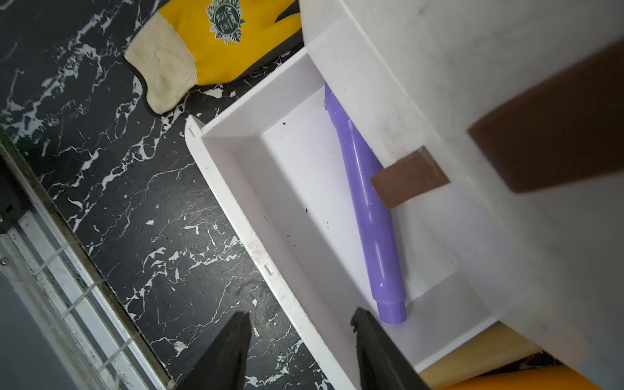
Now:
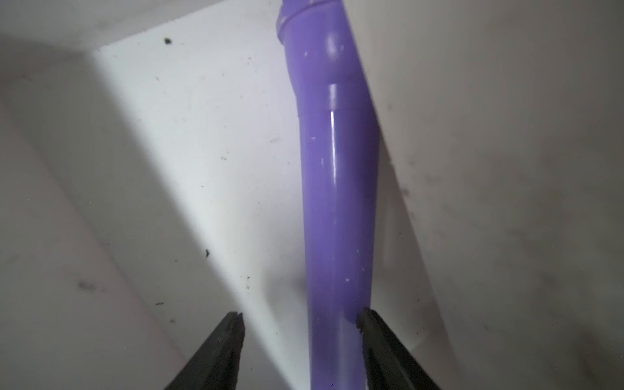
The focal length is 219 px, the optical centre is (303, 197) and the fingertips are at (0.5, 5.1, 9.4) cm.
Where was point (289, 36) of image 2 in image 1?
[329, 108]
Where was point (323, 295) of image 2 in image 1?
[363, 217]
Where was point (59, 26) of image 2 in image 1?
[254, 129]
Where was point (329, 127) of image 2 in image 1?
[351, 137]
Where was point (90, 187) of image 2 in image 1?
[261, 187]
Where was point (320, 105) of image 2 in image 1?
[343, 130]
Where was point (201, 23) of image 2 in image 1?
[295, 113]
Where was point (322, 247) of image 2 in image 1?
[359, 195]
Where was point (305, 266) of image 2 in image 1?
[353, 206]
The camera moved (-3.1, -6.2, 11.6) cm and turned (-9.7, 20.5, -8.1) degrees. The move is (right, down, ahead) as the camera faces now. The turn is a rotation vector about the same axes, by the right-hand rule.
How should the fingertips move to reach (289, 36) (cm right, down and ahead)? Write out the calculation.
In image 1: (329, 108)
Lens distortion: small, but non-square pixels can throw off triangulation
Estimated depth ≈ 8.0 cm
Right of the camera ≈ -0.5 cm
Down from the camera ≈ -5.5 cm
From the fingertips = (right, down, depth) - fingertips = (-0.5, -5.5, 8.0) - (0.5, 5.1, 9.4) = (-1.0, -10.6, -1.4) cm
Would the fingertips close on that exact spot? no
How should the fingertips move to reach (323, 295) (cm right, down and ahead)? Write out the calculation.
In image 1: (363, 217)
Lens distortion: small
Without the rotation = (363, 217) rotated by (9.7, -20.5, 8.1) degrees = (282, 182)
Shift in y = 182 - 295 = -113 px
Pixels from centre = 182 - 197 = -15 px
Depth = (focal length × move down - pixels from centre × move ahead) / shift = (219 × (-6.2) - (-15) × 11.6) / (-113) = (-1357.8 - (-174)) / (-113) = -1183.8 / (-113) = 10.5 cm
Right of the camera ≈ 1.0 cm
Down from the camera ≈ 4.4 cm
From the fingertips = (right, down, depth) - fingertips = (1.0, 4.4, 10.5) - (0.5, 5.1, 9.4) = (0.5, -0.7, 1.1) cm
Would the fingertips close on that exact spot? maybe
